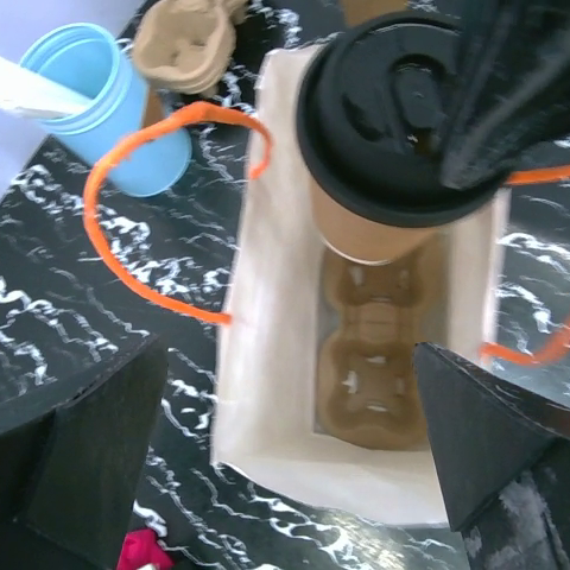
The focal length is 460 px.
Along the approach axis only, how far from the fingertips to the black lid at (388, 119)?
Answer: Looks like 6.8 centimetres.
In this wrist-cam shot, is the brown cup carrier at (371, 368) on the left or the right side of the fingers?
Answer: For the brown cup carrier at (371, 368), it's right.
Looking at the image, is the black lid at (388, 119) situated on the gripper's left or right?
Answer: Right!
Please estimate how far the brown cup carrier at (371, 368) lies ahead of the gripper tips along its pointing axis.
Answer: 15.3 centimetres.
